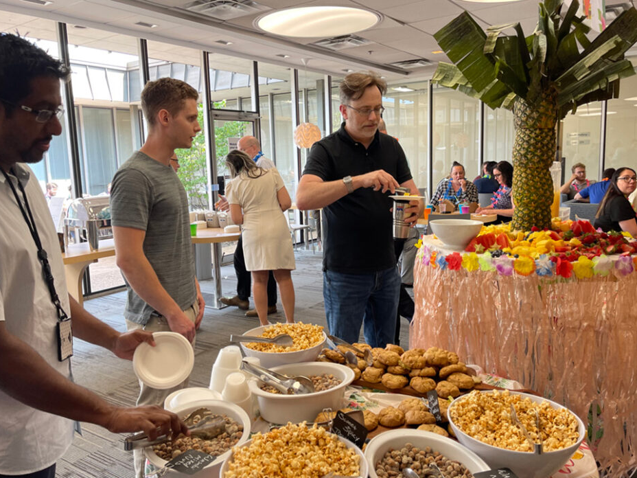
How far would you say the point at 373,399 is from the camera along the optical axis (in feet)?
4.40

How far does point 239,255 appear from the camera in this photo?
528 centimetres

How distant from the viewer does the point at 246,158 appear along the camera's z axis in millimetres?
4171

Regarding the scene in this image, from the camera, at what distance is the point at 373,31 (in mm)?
6539

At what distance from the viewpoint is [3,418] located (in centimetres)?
103

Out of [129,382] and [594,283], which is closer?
[594,283]

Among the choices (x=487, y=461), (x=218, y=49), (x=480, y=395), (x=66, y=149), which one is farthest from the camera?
(x=218, y=49)

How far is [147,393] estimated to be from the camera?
74.4 inches

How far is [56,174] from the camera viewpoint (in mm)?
5798

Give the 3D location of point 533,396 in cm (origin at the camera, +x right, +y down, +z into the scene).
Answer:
(51, 38, 120)

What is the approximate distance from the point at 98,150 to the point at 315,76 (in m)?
4.45

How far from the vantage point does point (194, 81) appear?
23.5ft

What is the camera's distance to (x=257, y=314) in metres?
4.83

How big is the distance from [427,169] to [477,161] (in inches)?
39.9

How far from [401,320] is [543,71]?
3.23 metres

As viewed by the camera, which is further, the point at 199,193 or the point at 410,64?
the point at 410,64

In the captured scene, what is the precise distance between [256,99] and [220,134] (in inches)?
38.7

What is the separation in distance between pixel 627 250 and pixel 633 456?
71 cm

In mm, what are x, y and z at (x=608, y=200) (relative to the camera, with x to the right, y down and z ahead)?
(2515, -336, 4342)

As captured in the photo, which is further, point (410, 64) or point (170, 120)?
point (410, 64)

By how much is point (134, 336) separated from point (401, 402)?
27.0 inches

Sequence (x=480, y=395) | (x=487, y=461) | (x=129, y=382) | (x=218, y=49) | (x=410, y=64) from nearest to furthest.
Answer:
(x=487, y=461) → (x=480, y=395) → (x=129, y=382) → (x=218, y=49) → (x=410, y=64)

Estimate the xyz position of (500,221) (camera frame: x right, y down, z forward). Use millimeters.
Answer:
(2098, -202, 5793)
